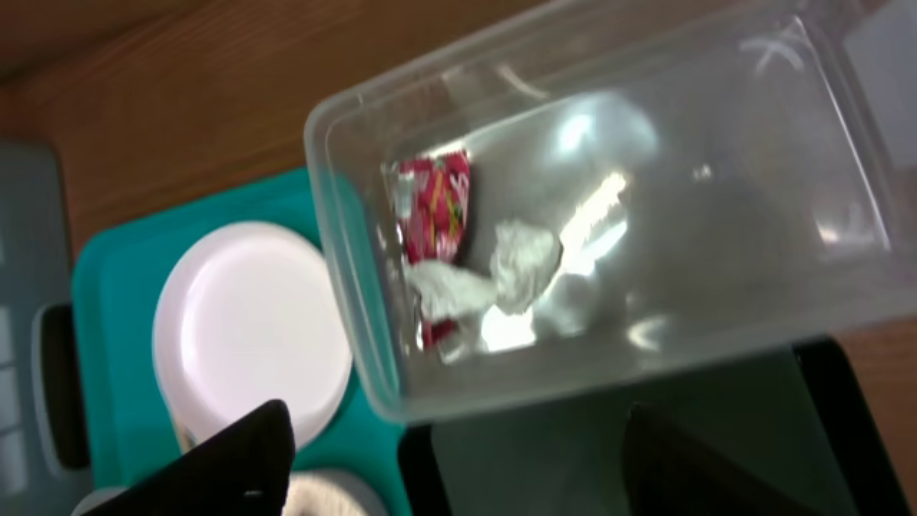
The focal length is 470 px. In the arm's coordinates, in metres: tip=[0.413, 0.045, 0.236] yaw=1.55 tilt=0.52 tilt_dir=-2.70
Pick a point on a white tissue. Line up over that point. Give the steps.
White tissue: at (460, 294)
Spot straight below the gripper: (542, 317)
Error right in the image ≈ -0.046 m
Error up in the image ≈ 0.017 m
Image right, in the arm's axes = (cos(yaw), sin(yaw)) = (cos(1.55), sin(1.55)) = (0.021, 1.000)
Image up, in the arm's axes = (-sin(yaw), cos(yaw)) = (-1.000, 0.021)
Move = error right * image right + error up * image up = -0.046 * (0.021, 1.000) + 0.017 * (-1.000, 0.021) = (-0.018, -0.046) m
Goal = tip + move = (0.413, 0.045) + (-0.018, -0.046) = (0.395, -0.001) m
Distance to move = sqrt((-0.018)^2 + (-0.046)^2) = 0.049 m
Lined up before the move (within 0.02 m)? 0.049 >= 0.02, so no
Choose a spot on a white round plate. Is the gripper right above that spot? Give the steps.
White round plate: at (250, 338)
Spot straight below the gripper: (542, 317)
Error right in the image ≈ -0.237 m
Error up in the image ≈ -0.024 m
Image right, in the arm's axes = (cos(yaw), sin(yaw)) = (cos(1.55), sin(1.55)) = (0.021, 1.000)
Image up, in the arm's axes = (-sin(yaw), cos(yaw)) = (-1.000, 0.021)
Move = error right * image right + error up * image up = -0.237 * (0.021, 1.000) + (-0.024) * (-1.000, 0.021) = (0.019, -0.238) m
Goal = tip + move = (0.413, 0.045) + (0.019, -0.238) = (0.432, -0.193) m
Distance to move = sqrt(0.019^2 + (-0.238)^2) = 0.239 m
Lined up (within 0.02 m)? 0.239 >= 0.02, so no
